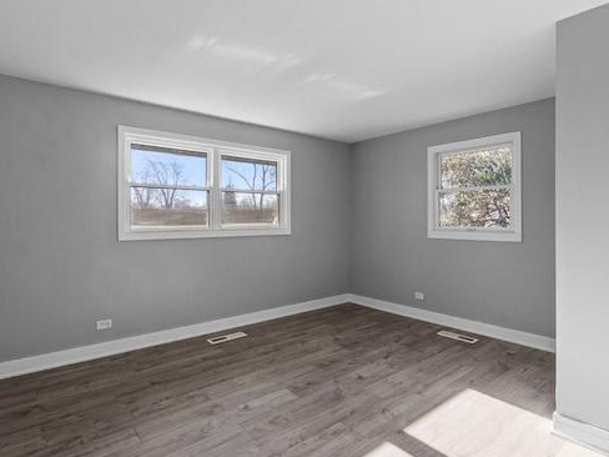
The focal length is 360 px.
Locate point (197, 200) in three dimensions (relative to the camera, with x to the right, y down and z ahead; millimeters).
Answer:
(-1270, -335, 4314)

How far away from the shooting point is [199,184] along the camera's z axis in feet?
14.2

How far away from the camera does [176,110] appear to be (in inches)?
160

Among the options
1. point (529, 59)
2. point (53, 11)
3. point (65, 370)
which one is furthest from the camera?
point (65, 370)

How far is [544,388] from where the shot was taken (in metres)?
2.75

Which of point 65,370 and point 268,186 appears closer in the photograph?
point 65,370

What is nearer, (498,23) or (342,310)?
(498,23)

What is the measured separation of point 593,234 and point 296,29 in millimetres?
2227

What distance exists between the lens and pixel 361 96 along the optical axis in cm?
361

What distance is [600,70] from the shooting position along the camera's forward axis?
2.01 meters

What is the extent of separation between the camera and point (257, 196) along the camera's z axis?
4.86 metres

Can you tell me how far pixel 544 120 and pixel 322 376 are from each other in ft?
11.1

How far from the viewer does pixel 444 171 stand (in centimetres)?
460

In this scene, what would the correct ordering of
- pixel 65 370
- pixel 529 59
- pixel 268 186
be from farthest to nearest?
pixel 268 186
pixel 65 370
pixel 529 59

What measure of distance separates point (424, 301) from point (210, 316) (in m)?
2.77

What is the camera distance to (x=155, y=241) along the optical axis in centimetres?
393

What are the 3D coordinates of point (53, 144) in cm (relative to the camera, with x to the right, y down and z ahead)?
(-230, -77, 335)

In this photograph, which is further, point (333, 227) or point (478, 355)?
point (333, 227)

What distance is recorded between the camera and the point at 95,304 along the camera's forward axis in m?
3.58

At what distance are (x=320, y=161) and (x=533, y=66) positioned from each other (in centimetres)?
303

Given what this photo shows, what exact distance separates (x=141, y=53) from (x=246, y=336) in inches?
117

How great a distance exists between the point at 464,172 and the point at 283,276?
273 centimetres

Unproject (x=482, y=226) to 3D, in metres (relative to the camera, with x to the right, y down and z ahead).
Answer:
(2.16, -0.02, 4.25)
